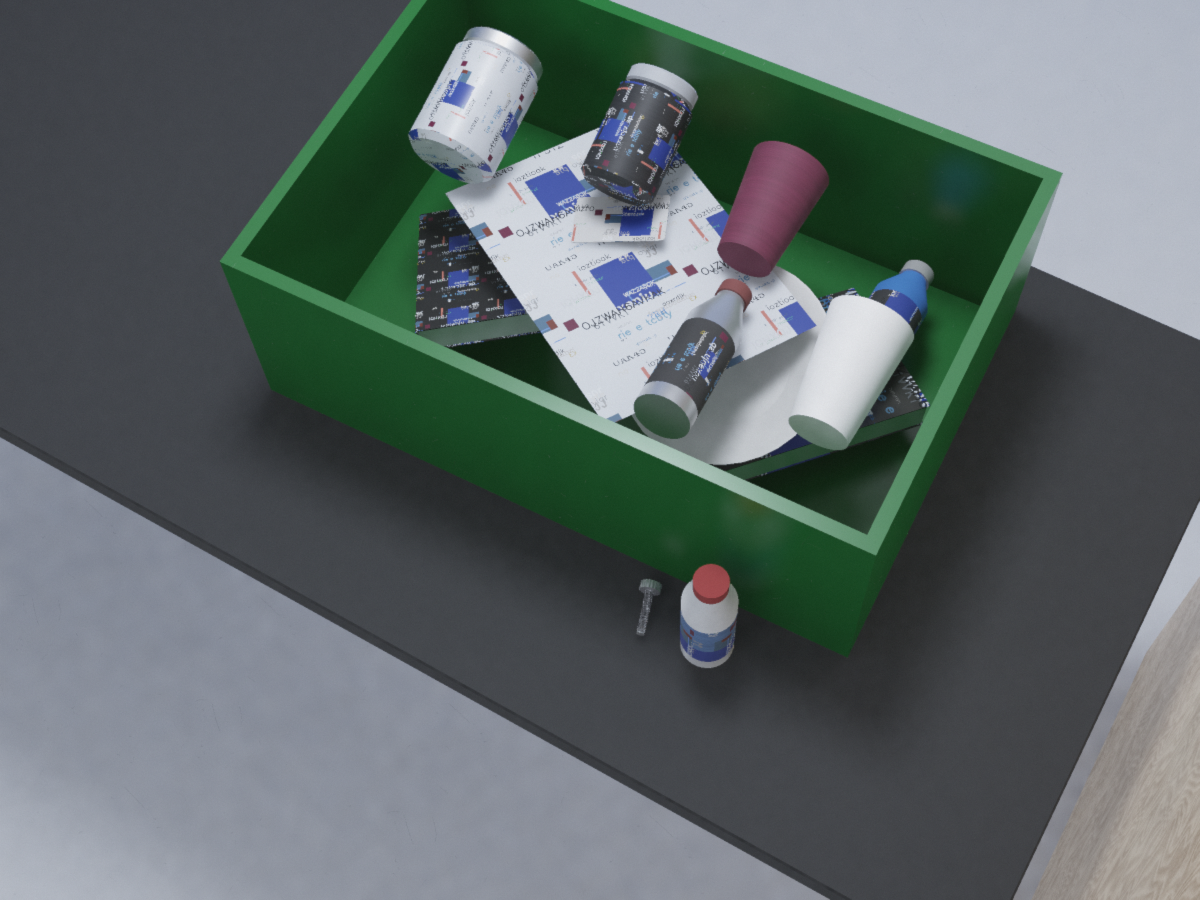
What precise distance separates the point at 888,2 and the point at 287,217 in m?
1.532

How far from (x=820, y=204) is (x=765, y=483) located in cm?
28.2

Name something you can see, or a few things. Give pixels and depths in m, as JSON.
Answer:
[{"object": "card", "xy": [619, 220], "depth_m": 1.556}, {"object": "cup", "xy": [770, 206], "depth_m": 1.492}]

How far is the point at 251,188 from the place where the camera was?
1767 mm

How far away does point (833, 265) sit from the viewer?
170.0cm

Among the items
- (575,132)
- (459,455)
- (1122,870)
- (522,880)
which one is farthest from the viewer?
(522,880)

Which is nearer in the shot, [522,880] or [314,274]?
[314,274]

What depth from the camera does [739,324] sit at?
4.769ft

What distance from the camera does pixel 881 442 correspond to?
1609mm

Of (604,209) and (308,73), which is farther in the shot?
(308,73)

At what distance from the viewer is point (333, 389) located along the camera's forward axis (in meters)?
1.578

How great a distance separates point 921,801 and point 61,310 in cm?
94.4

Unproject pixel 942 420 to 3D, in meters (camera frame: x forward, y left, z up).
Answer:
(1.378, -0.273, 0.023)

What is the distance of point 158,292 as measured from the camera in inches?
67.40

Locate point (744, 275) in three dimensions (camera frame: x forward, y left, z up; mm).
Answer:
(1530, -128, 154)

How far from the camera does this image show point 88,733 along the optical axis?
7.331 feet

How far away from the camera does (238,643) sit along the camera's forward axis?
90.00 inches

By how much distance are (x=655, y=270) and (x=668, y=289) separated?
2.4 cm
